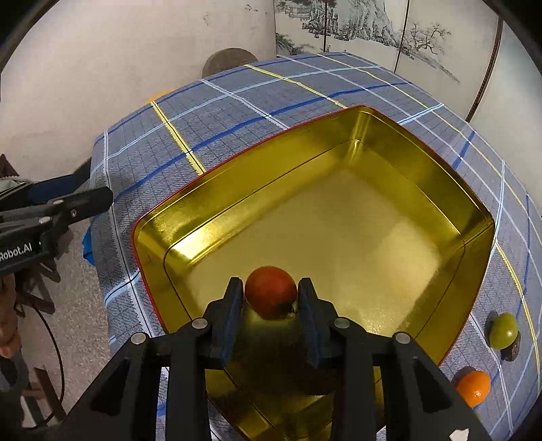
What's the distance to the spot at pixel (226, 143) from the camera position? I need it in meters. -> 0.214
Taking the spot at pixel (240, 355) as the reference, how far behind it is the spot at pixel (420, 162) in depth? I need it in meters. -> 0.036
How far into the scene is the spot at pixel (270, 169), counting from the camera? I need it in meters. -> 0.163
Check which of the spot at pixel (232, 396) and the spot at pixel (420, 123) is farther from the camera. -> spot at pixel (420, 123)
how far the spot at pixel (420, 162) from the spot at pixel (420, 123)
I need it in meters. -> 0.174
If I'm looking through this camera, how far away is the spot at pixel (345, 111)? I need it in meters. -> 0.158
